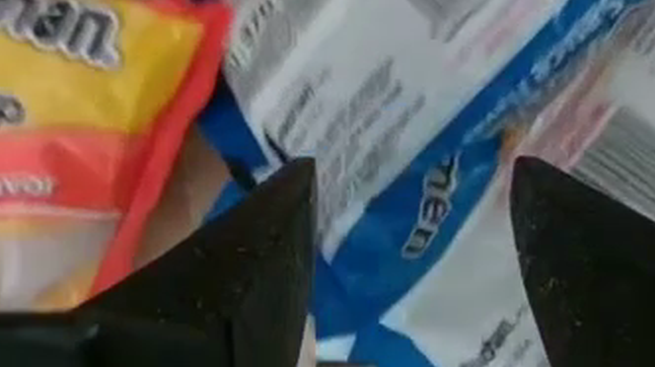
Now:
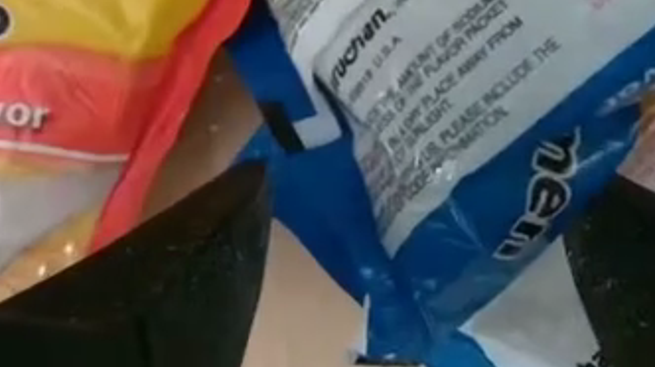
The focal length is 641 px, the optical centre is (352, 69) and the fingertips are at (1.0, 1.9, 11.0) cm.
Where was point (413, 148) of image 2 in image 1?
[337, 181]
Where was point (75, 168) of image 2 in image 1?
[81, 225]
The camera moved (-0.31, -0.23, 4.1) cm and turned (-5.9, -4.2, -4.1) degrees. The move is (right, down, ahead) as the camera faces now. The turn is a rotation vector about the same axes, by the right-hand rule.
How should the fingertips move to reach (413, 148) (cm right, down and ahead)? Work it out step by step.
Match in image 1: (337, 181)
Lens distortion: small
With the camera's turn undone = (337, 181) rotated by (5.9, 4.2, 4.1) degrees = (378, 114)
Disparity in x = 378 - 413 = -35 px
Pixels from centre = 378 - 352 = 26 px
Depth = (focal length * move right - pixels from centre * move ahead) / disparity = (641 * (-0.31) - 26 * 4.1) / (-35) = (-198.71 - 106.6) / (-35) = -305.31 / (-35) = 8.7 cm
Right of the camera = (x - centre x) * depth / focal length = (413 - 352) * 8.7 / 641 = 0.8 cm
Down from the camera = (y - centre y) * depth / focal length = (148 - 69) * 8.7 / 641 = 1.1 cm
Offset = (right, down, depth) - fingertips = (0.8, 1.1, 8.7) - (1.0, 1.9, 11.0) = (-0.2, -0.8, -2.3) cm
Between the fingers? maybe
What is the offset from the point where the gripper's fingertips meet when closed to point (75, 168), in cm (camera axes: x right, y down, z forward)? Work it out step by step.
Match in image 1: (81, 225)
Lens distortion: small
With the camera's turn undone = (81, 225) rotated by (5.9, 4.2, 4.1) degrees = (131, 136)
Disparity in x = 131 - 75 = 56 px
Pixels from centre = 131 - 352 = -221 px
Depth = (focal length * move right - pixels from centre * move ahead) / disparity = (641 * (-0.31) - (-221) * 4.1) / 56 = (-198.71 - (-906.1)) / 56 = 707.39 / 56 = 12.6 cm
Right of the camera = (x - centre x) * depth / focal length = (75 - 352) * 12.6 / 641 = -5.4 cm
Down from the camera = (y - centre y) * depth / focal length = (168 - 69) * 12.6 / 641 = 1.9 cm
Offset = (right, down, depth) - fingertips = (-5.4, 1.9, 12.6) - (1.0, 1.9, 11.0) = (-6.4, 0.0, 1.6) cm
Between the fingers? no
